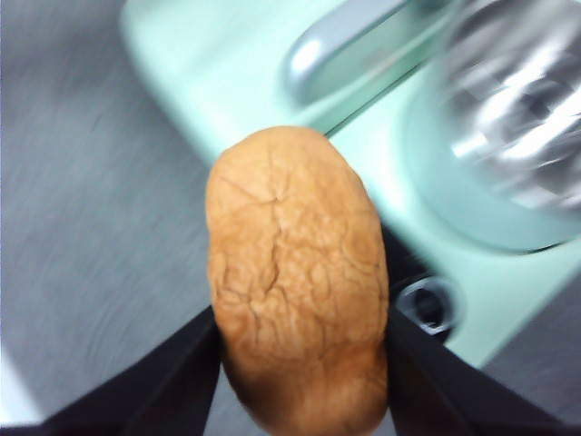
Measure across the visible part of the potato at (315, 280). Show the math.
Actual span ≈ 4.7 cm
Edge pixels: (210, 285), (388, 278)
Span in the image = √((388 - 210)² + (285 - 278)²) = 178 px
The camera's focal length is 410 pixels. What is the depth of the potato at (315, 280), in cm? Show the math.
Depth = focal length · actual span / span in the image = 410 · 4.7 / 178 = 10.8 cm
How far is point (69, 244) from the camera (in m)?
0.332
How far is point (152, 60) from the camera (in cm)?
28.0
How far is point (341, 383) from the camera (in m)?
0.098
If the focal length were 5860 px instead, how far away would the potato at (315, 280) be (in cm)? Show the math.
Depth = focal length · actual span / span in the image = 5860 · 4.7 / 178 = 154.7 cm
